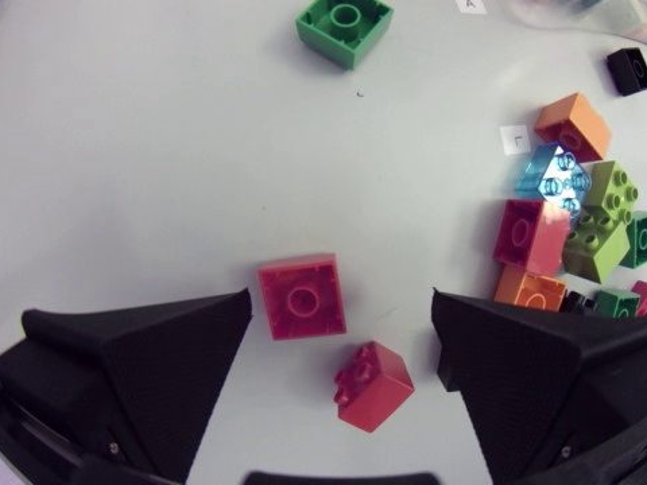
### Pixel (239, 89) closer than pixel (240, 410)?
yep

### Please tell me the depth of pixel (256, 147) as seen from the camera. (in cm) Answer in a sentence.
It's 13.6 cm away.

### Is pixel (347, 381) nearer than 9.9 cm to the camera or not?
nope

### How far is pixel (422, 136) from where the picture was taken? (in cm) Answer in a sentence.
It's 13.2 cm away.

